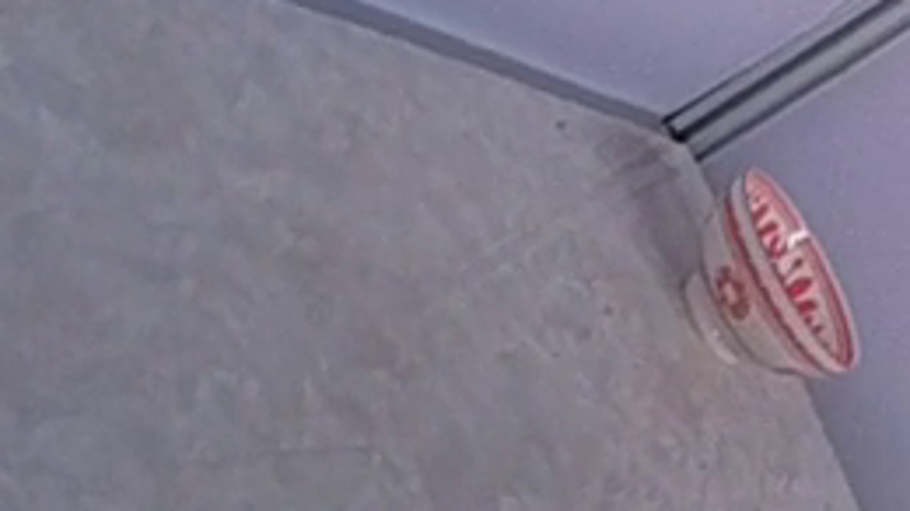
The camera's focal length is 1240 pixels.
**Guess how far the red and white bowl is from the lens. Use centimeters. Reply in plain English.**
That's 54.9 cm.

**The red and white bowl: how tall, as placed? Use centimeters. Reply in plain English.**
Its top is 5.9 cm up.

